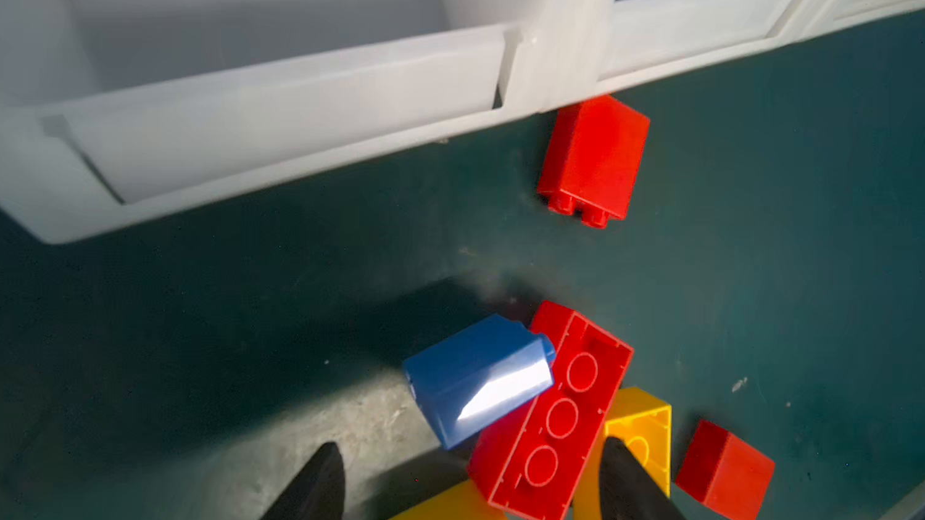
Direction check: does moving the yellow lego at (640, 414) to the small blue plastic brick at (484, 372) mean going left or right in the image? Format: JSON
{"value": "left"}
Which direction, right or left, takes the gripper farther from the small red lego at (598, 136)? Format: JSON
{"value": "left"}
For the small red lego at (598, 136) to reach the yellow lego at (640, 414), which vertical direction in the image does it need to move? Format: JSON
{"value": "down"}
With the small red lego at (598, 136) as the reference, is the small blue plastic brick at (484, 372) down or up on screen? Format: JSON
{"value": "down"}
